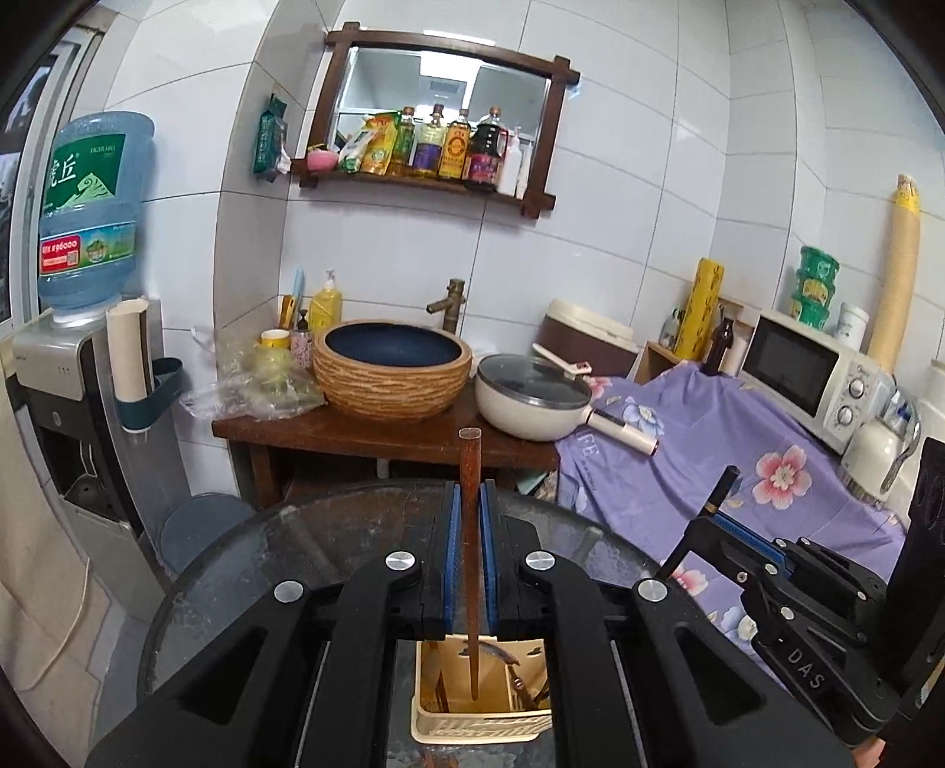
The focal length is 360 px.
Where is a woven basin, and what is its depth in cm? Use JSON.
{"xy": [393, 378], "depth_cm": 69.3}
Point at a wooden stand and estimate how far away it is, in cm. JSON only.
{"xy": [378, 435], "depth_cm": 73.4}
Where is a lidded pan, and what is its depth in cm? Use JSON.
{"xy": [535, 396], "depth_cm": 76.0}
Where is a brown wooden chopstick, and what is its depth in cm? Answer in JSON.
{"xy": [471, 461], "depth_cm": 11.3}
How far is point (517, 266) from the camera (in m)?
1.052
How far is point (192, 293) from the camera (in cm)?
56.9
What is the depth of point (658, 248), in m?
1.073
